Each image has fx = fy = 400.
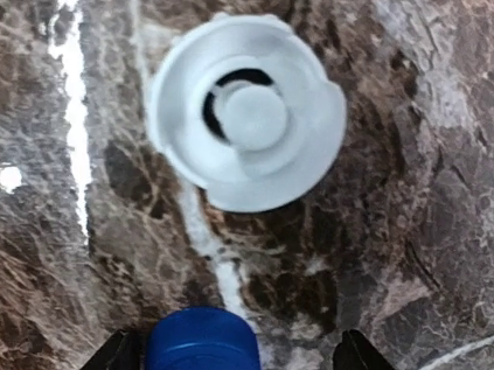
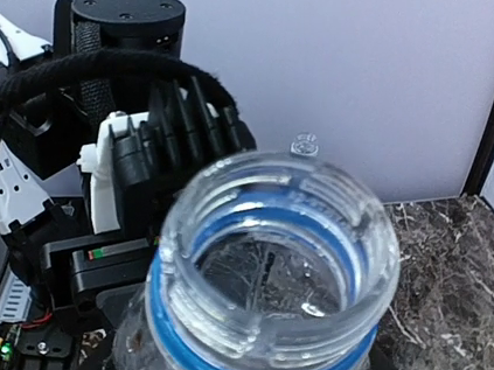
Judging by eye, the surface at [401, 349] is 45.4cm from the camera.
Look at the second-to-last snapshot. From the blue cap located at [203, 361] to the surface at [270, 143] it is 5.2cm.
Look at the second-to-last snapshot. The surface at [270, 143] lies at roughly 8.1cm from the camera.
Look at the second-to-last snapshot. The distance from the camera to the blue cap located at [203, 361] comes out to 8.6cm.
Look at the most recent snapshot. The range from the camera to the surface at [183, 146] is 8.9cm.
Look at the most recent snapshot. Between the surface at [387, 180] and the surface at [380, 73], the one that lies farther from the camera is the surface at [387, 180].
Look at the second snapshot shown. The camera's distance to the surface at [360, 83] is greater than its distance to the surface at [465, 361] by 16.5cm.
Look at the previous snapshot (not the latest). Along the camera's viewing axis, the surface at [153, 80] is 7.6cm out.
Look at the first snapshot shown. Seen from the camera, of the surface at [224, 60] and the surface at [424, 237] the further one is the surface at [424, 237].
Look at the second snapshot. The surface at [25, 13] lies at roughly 45.8cm from the camera.
